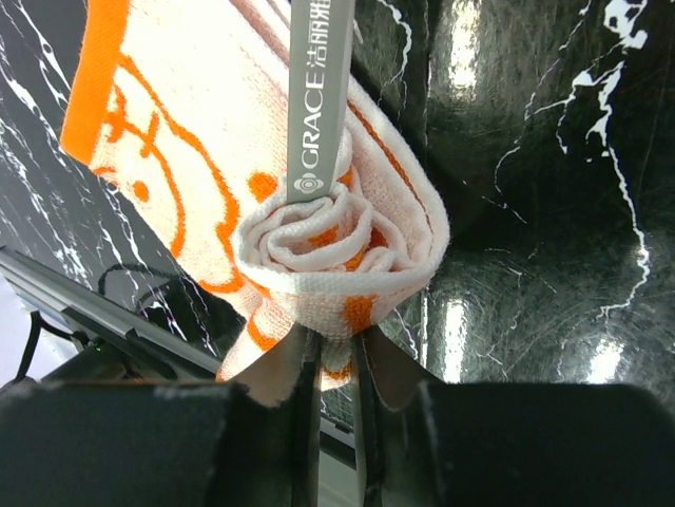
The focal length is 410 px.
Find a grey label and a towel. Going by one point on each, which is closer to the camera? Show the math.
Grey label: pixel (322, 23), depth ≈ 8.4 cm
Towel: pixel (176, 113), depth ≈ 15.3 cm
Comparison: 8.4 < 15.3
Answer: grey label
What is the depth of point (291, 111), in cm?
9.4
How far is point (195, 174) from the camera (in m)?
0.16
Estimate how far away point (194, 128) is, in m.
0.15
